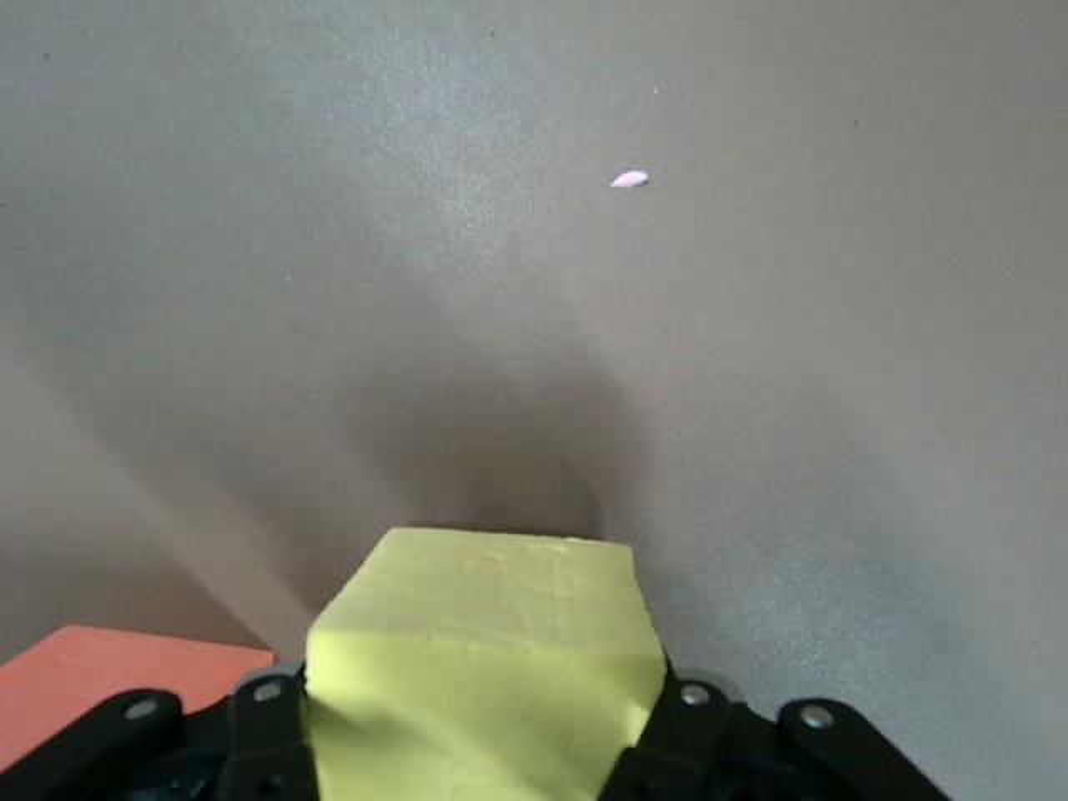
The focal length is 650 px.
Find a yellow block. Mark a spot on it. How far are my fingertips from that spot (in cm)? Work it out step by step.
Where the fingertips would meet: pixel (498, 652), depth ~ 16.4 cm
Yellow block: pixel (488, 666), depth ~ 10.7 cm
Forward = object depth - fingertip depth = 10.7 - 16.4 = -5.7 cm
Right of the fingertips ~ 0.2 cm
Down from the fingertips ~ -1.9 cm
Straight-line distance = sqrt(forward**2 + right**2 + down**2) = sqrt((-5.7)**2 + 0.2**2 + (-1.9)**2) = 6.0 cm
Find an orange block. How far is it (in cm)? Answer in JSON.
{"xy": [79, 666], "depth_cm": 16.8}
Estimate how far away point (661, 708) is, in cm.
11.0
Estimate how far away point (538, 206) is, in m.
0.167
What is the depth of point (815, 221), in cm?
16.5
